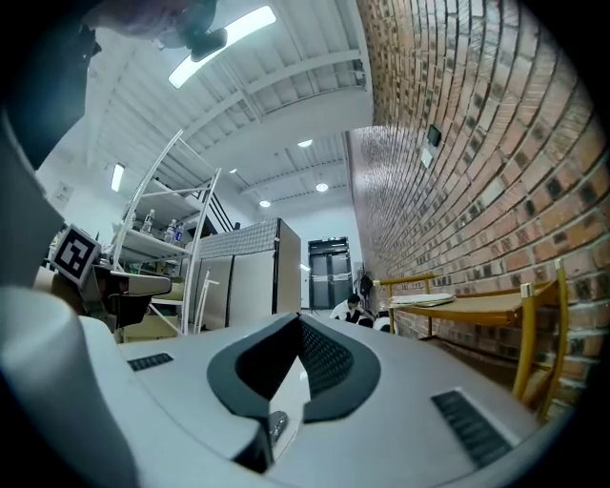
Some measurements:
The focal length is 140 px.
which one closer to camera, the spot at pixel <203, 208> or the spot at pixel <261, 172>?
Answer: the spot at pixel <203, 208>
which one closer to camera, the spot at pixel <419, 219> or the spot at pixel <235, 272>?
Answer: the spot at pixel <419, 219>
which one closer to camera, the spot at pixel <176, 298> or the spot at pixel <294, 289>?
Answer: the spot at pixel <176, 298>
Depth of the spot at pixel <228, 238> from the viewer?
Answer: 2.45 meters
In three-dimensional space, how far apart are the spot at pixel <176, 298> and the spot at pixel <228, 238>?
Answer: 1.68 meters
